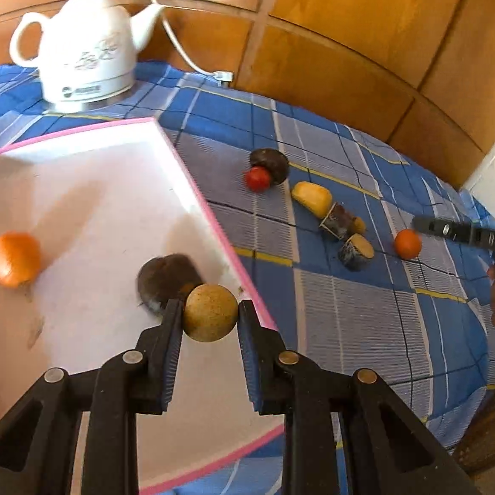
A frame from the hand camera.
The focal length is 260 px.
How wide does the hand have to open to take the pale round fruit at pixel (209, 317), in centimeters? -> 2.2 centimeters
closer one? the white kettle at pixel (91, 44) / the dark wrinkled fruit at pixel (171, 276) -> the dark wrinkled fruit
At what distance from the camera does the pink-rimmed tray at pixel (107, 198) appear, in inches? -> 8.6 inches
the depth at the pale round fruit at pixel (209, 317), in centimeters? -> 10.1 centimeters
